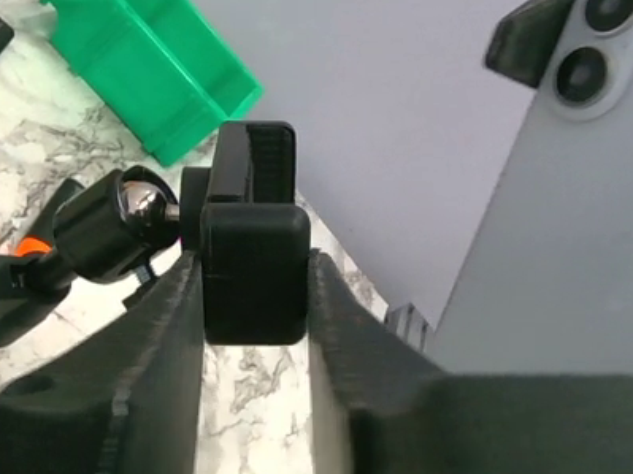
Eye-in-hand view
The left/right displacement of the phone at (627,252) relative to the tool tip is 8.3 cm right.
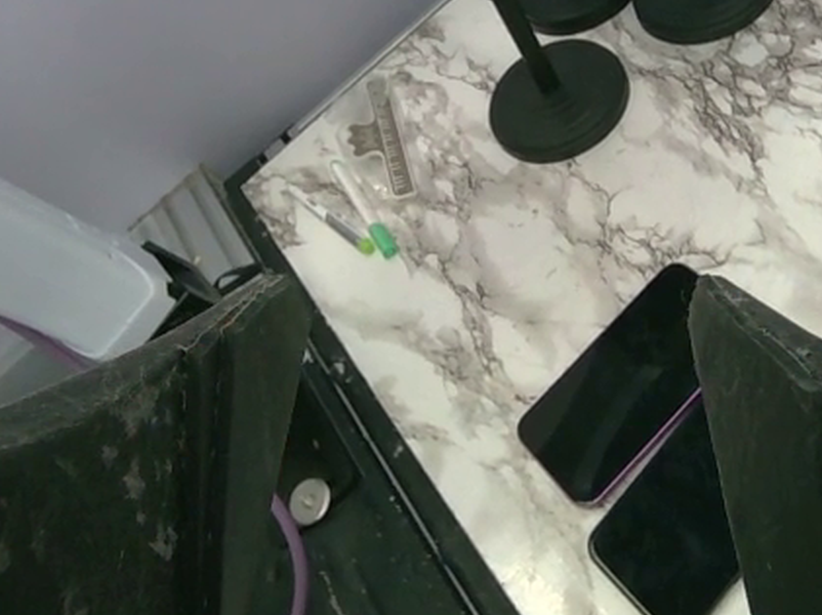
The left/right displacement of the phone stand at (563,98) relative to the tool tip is 3.8 cm right.
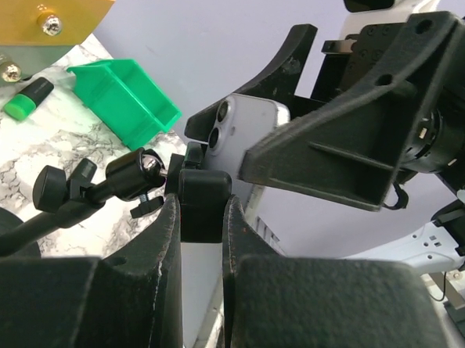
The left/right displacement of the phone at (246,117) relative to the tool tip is 2.1 cm right.
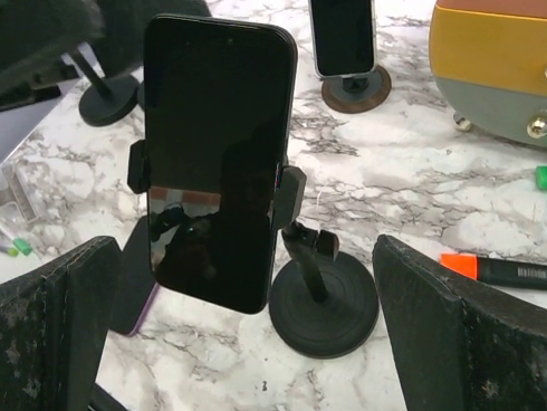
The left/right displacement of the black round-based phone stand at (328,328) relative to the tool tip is 7.2 cm right.
